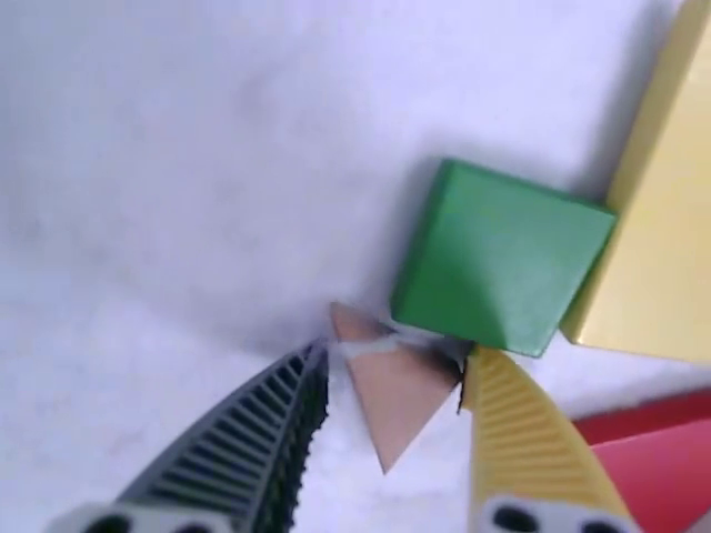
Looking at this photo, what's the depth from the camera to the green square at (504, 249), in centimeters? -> 11 cm
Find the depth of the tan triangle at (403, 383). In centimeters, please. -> 12 cm
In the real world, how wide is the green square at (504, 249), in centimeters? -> 4 cm
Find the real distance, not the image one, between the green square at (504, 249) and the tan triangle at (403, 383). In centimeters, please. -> 4 cm
